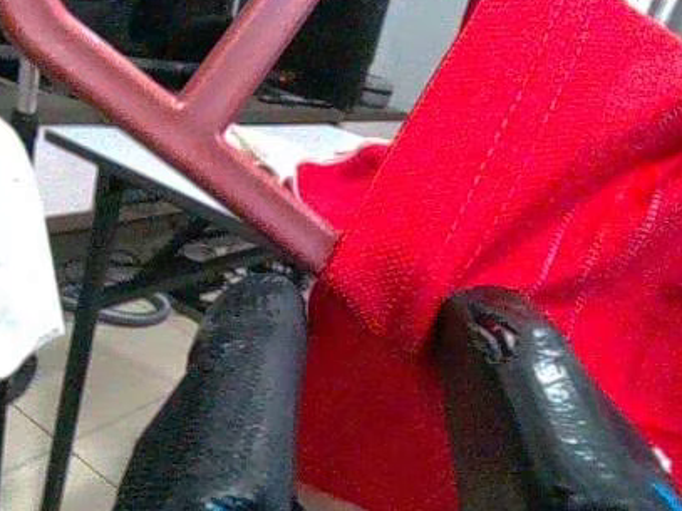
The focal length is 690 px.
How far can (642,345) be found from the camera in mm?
115

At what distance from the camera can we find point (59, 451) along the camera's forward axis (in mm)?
916

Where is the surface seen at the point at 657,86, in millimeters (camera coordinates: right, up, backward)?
(49, 26, -106)

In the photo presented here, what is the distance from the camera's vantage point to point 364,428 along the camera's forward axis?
0.10 metres

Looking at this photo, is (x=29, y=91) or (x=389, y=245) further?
(x=29, y=91)

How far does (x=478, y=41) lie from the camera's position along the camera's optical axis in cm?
9.7

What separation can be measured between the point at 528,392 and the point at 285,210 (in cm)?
3.7

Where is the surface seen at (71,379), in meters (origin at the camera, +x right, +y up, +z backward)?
(-0.360, -0.166, -0.886)

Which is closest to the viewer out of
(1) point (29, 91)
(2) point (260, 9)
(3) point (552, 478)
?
(3) point (552, 478)

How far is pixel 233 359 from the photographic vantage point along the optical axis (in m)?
0.07

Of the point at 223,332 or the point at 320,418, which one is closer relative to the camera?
the point at 223,332

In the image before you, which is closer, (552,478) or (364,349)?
(552,478)

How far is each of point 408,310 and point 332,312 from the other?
0.043ft

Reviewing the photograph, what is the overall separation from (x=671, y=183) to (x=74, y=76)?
0.09 metres

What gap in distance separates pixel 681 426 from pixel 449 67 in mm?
73

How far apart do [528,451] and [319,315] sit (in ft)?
0.14

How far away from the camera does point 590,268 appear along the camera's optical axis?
10.7 centimetres

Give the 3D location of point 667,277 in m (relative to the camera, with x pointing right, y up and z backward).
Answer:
(0.054, -0.004, -0.113)

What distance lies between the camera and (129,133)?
3.26 inches

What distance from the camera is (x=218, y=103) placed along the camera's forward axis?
85 millimetres

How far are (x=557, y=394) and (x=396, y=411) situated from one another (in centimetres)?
3.7

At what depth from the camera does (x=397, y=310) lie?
89mm

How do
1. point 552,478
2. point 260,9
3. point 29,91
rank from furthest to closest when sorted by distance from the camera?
point 29,91 > point 260,9 > point 552,478
